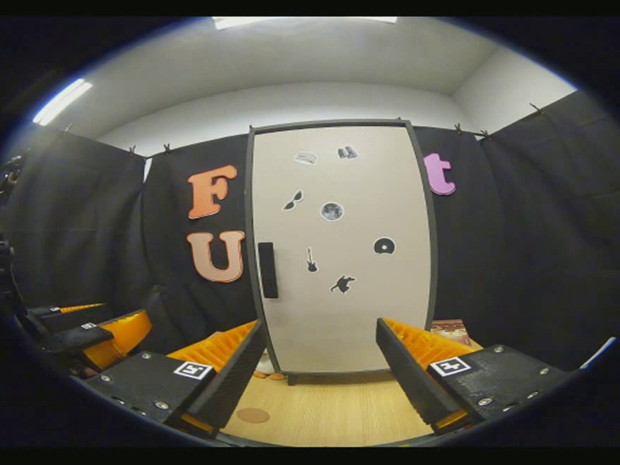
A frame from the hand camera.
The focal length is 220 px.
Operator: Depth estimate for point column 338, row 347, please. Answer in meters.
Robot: Point column 338, row 347 lies at roughly 0.446 meters from the camera.
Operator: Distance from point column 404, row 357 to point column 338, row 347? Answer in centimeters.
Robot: The straight-line distance between point column 338, row 347 and point column 404, row 357 is 44.0 centimeters.
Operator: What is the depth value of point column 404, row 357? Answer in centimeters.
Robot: The z-distance from the camera to point column 404, row 357 is 8.2 centimeters.
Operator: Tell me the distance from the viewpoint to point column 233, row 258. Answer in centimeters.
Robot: In camera coordinates, point column 233, row 258 has a depth of 104.1 centimeters.
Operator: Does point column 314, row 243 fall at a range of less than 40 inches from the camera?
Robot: yes
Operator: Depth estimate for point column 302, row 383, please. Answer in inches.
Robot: In this image, the depth of point column 302, row 383 is roughly 22.6 inches.
